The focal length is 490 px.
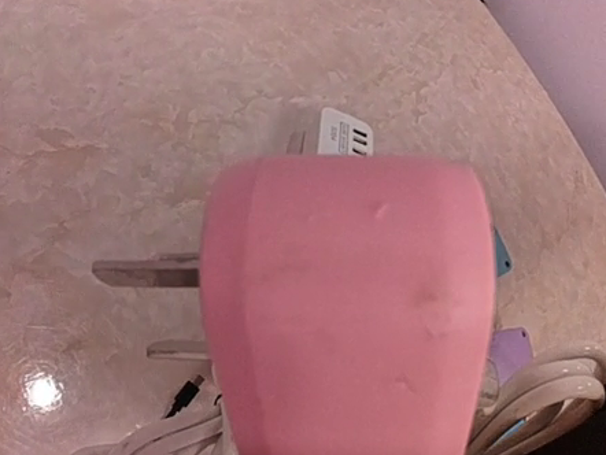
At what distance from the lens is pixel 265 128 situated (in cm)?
39.1

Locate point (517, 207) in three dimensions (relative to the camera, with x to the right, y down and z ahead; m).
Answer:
(0.237, -0.024, 0.502)

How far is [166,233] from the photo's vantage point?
0.320 m

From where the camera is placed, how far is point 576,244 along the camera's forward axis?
0.532 metres

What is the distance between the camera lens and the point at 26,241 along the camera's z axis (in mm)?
275

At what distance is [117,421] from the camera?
258mm

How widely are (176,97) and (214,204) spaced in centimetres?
34.4

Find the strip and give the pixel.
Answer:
[346, 133]

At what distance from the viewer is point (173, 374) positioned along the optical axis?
0.284m

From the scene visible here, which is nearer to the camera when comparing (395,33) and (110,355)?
(110,355)

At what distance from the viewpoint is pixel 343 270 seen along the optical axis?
0.046 metres

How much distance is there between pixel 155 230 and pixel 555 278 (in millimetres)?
420

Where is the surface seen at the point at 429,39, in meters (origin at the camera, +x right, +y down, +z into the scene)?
(0.155, -0.238, 0.563)

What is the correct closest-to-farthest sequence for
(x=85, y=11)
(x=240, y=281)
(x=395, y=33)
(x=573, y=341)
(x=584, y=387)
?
1. (x=240, y=281)
2. (x=584, y=387)
3. (x=85, y=11)
4. (x=573, y=341)
5. (x=395, y=33)

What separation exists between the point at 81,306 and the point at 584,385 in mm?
269

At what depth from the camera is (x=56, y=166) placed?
0.993 ft

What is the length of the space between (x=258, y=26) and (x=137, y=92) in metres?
0.148

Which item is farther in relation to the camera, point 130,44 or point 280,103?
point 280,103
